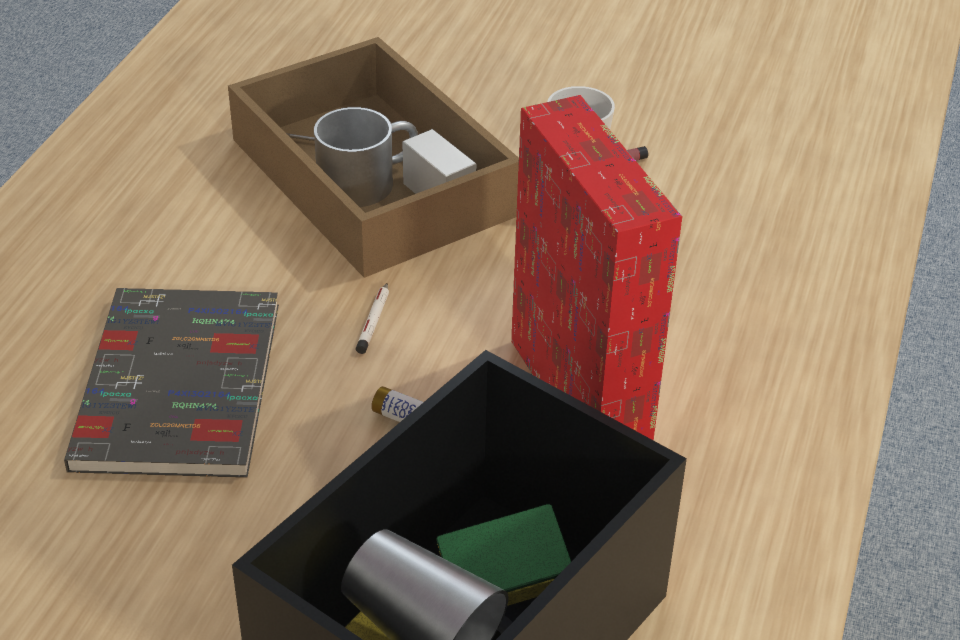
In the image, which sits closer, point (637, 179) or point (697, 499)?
point (637, 179)

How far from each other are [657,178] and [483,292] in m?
0.287

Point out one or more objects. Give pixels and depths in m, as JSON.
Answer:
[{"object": "battery", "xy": [393, 404], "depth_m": 1.481}, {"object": "cup", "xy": [420, 593], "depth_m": 1.144}]

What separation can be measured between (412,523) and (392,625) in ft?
0.607

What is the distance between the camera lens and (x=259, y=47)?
6.549 ft

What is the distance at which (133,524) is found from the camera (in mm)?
1394

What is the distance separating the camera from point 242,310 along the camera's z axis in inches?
62.50

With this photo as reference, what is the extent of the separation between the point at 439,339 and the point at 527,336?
0.101 meters

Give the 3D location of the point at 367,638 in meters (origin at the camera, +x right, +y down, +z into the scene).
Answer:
(-0.088, 0.248, 1.224)

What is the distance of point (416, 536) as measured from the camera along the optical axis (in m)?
1.347

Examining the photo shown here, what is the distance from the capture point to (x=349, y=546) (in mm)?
1257

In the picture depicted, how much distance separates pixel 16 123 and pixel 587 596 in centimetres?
230.8

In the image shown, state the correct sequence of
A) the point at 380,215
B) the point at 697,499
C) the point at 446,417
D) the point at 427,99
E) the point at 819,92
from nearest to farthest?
1. the point at 446,417
2. the point at 697,499
3. the point at 380,215
4. the point at 427,99
5. the point at 819,92

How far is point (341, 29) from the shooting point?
80.03 inches

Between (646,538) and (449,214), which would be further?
(449,214)

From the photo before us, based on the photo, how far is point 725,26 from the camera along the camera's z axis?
6.743 ft

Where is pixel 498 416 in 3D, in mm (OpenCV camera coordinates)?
(16, 83, 1345)

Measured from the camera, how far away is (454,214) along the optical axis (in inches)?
66.15
